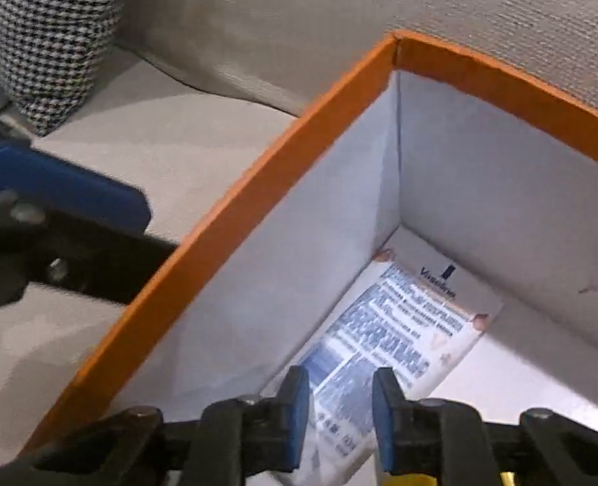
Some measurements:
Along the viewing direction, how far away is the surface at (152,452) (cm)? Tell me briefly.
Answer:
In camera coordinates, the surface at (152,452) has a depth of 7.9 centimeters.
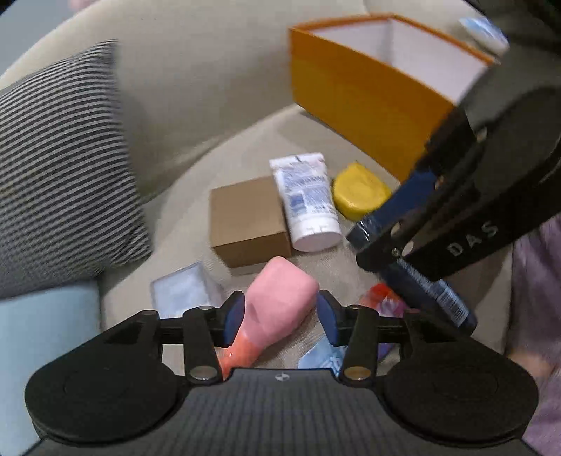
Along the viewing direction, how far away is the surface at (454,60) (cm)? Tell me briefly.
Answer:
In camera coordinates, the surface at (454,60) has a depth of 25.5 centimeters.
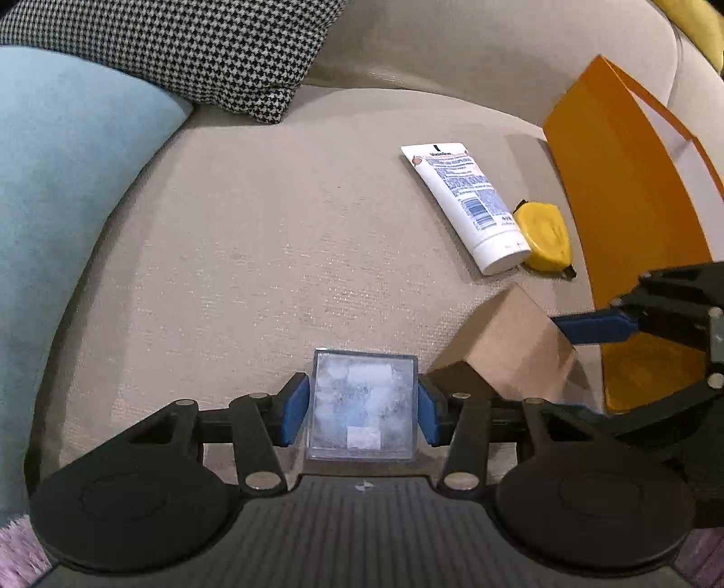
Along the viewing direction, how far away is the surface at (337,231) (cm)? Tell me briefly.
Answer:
In camera coordinates, the surface at (337,231) has a depth of 22.3 centimeters.
